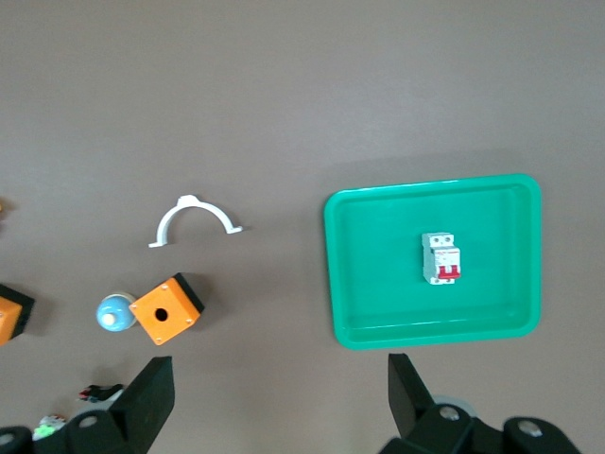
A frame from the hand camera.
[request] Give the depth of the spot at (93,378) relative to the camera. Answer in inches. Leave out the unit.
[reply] 25.7
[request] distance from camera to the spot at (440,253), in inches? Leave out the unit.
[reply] 21.0
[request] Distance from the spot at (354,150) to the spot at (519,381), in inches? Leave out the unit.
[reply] 19.3
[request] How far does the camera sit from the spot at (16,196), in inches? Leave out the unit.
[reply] 23.7
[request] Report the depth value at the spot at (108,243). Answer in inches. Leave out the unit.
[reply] 24.1
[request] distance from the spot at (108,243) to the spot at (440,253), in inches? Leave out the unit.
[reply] 21.1
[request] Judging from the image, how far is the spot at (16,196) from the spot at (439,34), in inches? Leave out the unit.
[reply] 28.5
